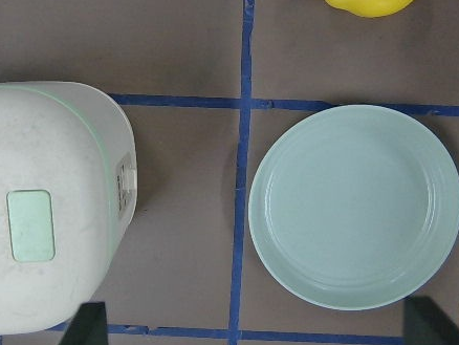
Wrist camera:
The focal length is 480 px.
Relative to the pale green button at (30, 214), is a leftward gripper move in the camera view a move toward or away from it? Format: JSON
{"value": "toward"}
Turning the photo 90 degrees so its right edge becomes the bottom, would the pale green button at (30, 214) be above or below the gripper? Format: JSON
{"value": "above"}
